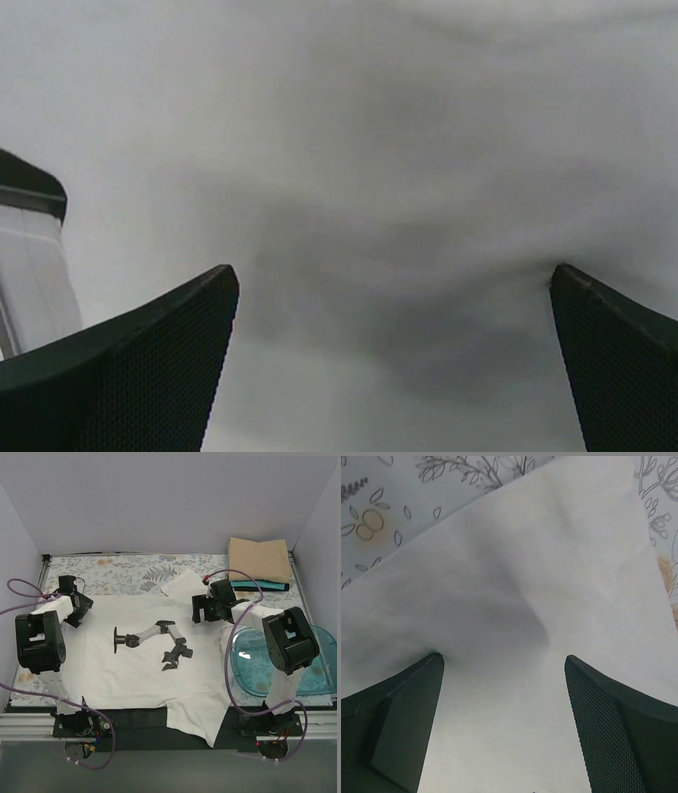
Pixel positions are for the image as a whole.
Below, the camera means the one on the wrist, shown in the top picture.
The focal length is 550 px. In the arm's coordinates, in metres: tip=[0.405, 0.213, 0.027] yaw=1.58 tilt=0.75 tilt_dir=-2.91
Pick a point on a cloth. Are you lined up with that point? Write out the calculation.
Cloth: pixel (412, 34)
Spot straight below the gripper: (402, 267)
Offset right in the image: about 0.003 m
Offset up in the image: about 0.066 m
Image right, in the arm's axes = (cos(yaw), sin(yaw)) = (cos(1.58), sin(1.58)) = (-0.009, 1.000)
Image up, in the arm's axes = (-sin(yaw), cos(yaw)) = (-1.000, -0.009)
Move = offset right * image right + offset up * image up = 0.003 * (-0.009, 1.000) + 0.066 * (-1.000, -0.009) = (-0.066, 0.002) m
Target = tip + move = (0.405, 0.213) + (-0.066, 0.002) = (0.339, 0.215) m
Distance to move = sqrt((-0.066)^2 + 0.002^2) = 0.066 m
Lined up (within 0.02 m)? 0.066 >= 0.02, so no
